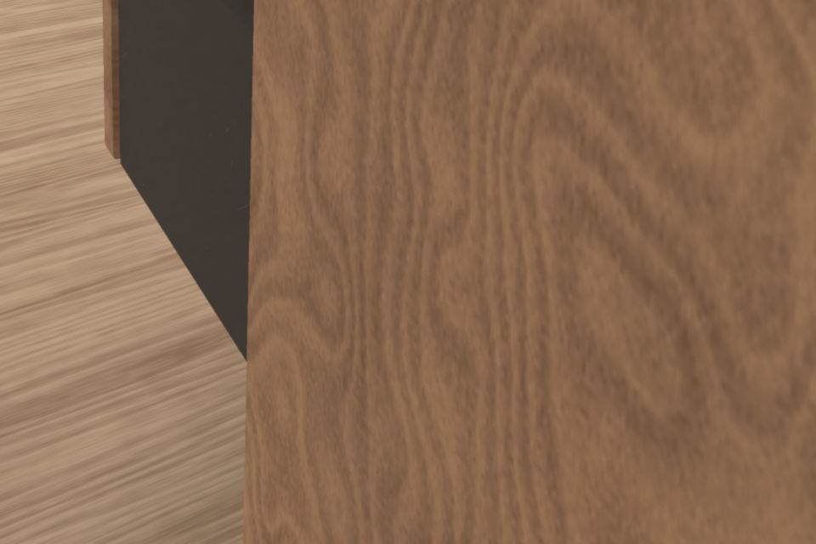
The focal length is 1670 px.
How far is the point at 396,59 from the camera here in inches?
9.50

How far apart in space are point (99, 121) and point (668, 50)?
707 millimetres

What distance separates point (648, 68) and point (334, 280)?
0.372 ft

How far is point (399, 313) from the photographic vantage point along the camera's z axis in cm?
25.1

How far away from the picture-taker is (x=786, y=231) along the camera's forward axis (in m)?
0.153

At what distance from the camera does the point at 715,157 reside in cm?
16.3

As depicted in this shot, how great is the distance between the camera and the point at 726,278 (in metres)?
0.163

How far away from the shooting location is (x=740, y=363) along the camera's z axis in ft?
0.532

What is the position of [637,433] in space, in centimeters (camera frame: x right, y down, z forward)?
(2.5, 1.8, 18.4)

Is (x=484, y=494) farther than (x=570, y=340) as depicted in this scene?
Yes

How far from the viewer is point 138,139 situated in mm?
463

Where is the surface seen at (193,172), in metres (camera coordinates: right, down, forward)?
(-0.052, -0.024, 0.407)

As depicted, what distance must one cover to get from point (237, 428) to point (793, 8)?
0.435m

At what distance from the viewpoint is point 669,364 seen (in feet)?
0.575

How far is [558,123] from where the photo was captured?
0.194 m

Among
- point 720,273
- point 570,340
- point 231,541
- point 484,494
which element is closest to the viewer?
point 720,273

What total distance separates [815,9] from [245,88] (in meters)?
0.223

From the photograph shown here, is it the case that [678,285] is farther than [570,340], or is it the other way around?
[570,340]

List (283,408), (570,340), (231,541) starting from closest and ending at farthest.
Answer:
(570,340), (283,408), (231,541)

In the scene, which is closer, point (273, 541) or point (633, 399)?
point (633, 399)

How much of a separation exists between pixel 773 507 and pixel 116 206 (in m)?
0.611

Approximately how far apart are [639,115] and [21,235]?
1.851 ft

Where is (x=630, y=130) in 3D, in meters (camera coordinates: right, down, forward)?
(0.024, -0.015, 0.178)
